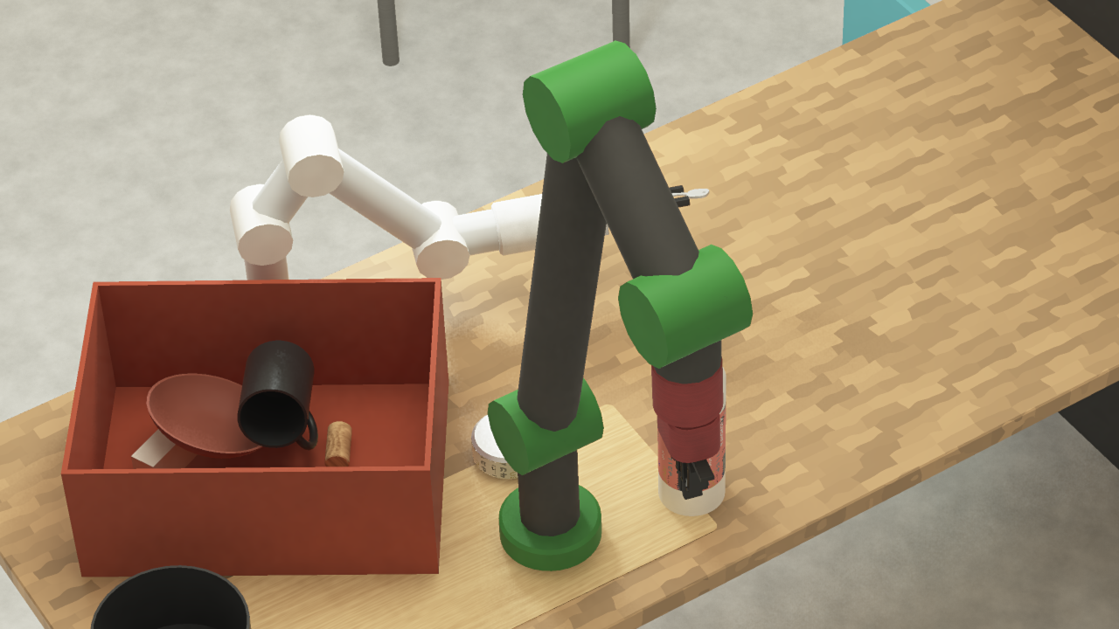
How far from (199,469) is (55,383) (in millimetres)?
1372

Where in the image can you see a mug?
(277,397)

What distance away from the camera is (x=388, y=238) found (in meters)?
5.047

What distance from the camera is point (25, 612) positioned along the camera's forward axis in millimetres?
4523

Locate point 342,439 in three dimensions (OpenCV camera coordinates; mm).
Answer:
(-249, 144, 3738)

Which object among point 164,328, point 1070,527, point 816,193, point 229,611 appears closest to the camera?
point 229,611

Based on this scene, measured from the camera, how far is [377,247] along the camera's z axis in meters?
5.032

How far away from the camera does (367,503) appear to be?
11.641ft

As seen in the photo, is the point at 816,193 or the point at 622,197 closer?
the point at 622,197

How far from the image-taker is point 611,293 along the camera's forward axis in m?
3.943

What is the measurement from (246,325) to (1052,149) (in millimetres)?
1062

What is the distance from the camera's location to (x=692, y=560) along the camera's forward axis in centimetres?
363.3

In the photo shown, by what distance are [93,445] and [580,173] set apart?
0.836 metres

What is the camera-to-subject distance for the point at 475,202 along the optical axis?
510.0cm

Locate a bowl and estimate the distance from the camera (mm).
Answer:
(200, 415), 3742 mm

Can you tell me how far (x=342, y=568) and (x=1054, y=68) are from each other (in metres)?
1.223

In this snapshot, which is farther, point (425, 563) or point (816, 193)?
point (816, 193)

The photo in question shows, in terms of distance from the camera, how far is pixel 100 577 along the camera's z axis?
3.640 metres

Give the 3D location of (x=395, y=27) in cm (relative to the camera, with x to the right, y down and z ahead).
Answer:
(-26.7, -46.7, 529.4)
